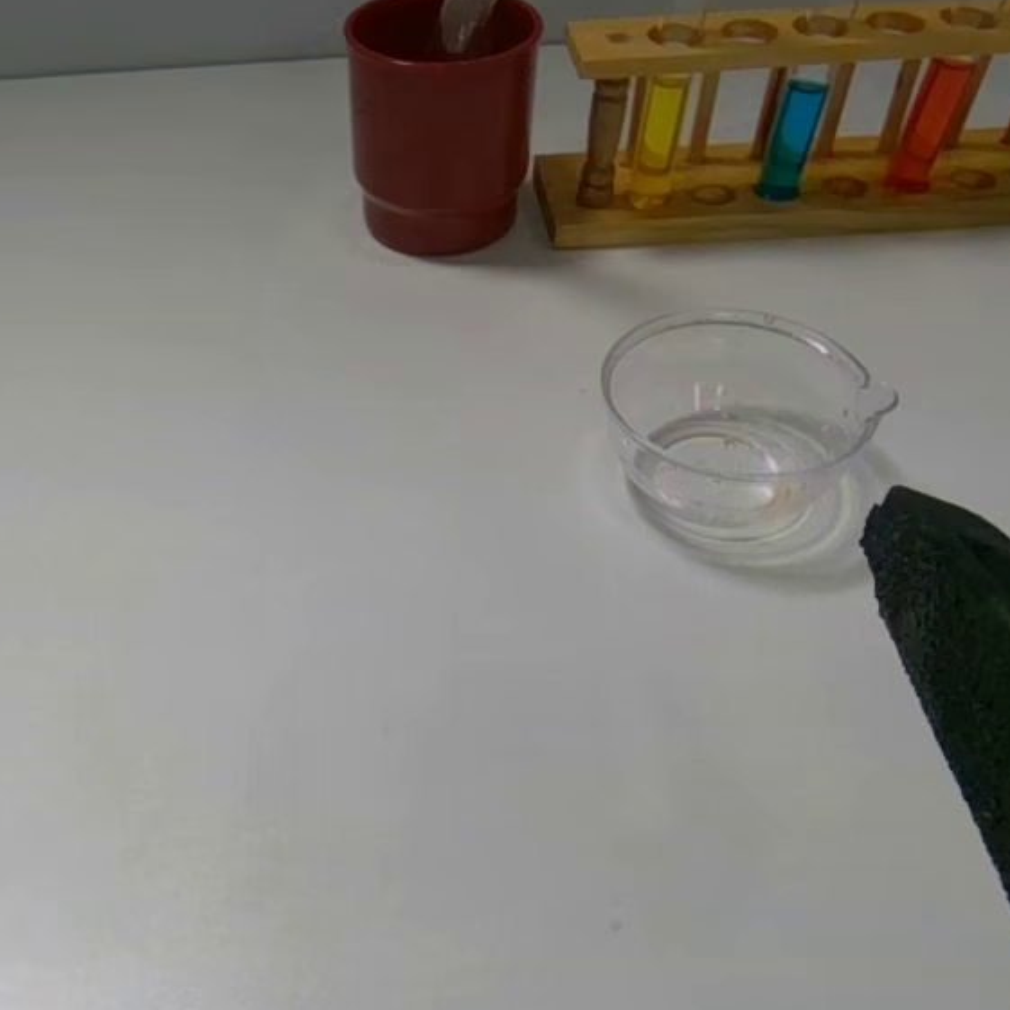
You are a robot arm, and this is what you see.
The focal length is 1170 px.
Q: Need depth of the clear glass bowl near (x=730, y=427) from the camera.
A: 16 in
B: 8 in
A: A
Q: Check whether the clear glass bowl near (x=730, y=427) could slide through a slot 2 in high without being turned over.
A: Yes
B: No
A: A
